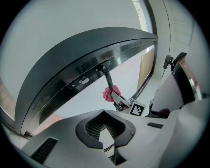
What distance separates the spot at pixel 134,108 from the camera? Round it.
Seen from the camera, the spot at pixel 134,108 lies at a depth of 19 centimetres.
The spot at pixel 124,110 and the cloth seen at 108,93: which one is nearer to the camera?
Weighing the spot at pixel 124,110 against the cloth seen at 108,93 for camera distance, the nearer is the spot at pixel 124,110.
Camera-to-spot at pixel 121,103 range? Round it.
Looking through the camera, the spot at pixel 121,103 is about 24 centimetres away.
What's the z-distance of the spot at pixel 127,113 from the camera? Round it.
From the viewpoint of this photo, the spot at pixel 127,113 is 20 centimetres away.
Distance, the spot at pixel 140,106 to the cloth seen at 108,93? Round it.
The segment joining the spot at pixel 140,106 and the cloth seen at 108,93 has a length of 18 centimetres.
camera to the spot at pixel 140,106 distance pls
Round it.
From where the picture was taken, the spot at pixel 140,106 is about 18 centimetres away.
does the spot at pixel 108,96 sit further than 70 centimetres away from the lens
no
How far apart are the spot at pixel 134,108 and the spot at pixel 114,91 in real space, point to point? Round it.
The vector from the spot at pixel 134,108 to the spot at pixel 114,91 has a length of 14 centimetres.
